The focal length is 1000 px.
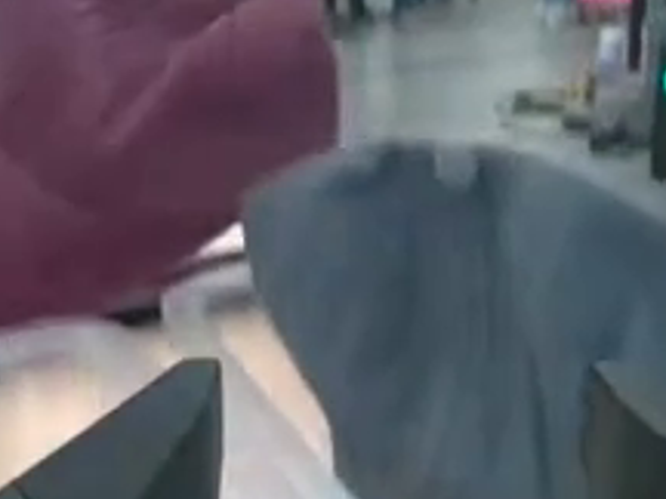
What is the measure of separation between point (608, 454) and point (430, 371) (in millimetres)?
241

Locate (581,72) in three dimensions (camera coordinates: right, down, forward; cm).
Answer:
(120.8, -86.4, 494.0)

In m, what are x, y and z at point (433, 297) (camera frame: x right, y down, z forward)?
(0.033, 0.016, 0.338)

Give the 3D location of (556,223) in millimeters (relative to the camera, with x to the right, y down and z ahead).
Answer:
(68, -8, 309)

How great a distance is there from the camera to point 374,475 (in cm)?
34.7

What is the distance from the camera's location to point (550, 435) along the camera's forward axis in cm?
31.9

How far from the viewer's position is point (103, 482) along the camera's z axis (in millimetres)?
76

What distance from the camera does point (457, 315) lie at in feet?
1.097

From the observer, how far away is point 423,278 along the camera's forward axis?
1.113 feet

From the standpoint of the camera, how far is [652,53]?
3.730 m

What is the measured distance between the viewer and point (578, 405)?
0.312 meters

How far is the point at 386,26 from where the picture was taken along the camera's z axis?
18.720 feet

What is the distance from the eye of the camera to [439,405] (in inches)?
13.24
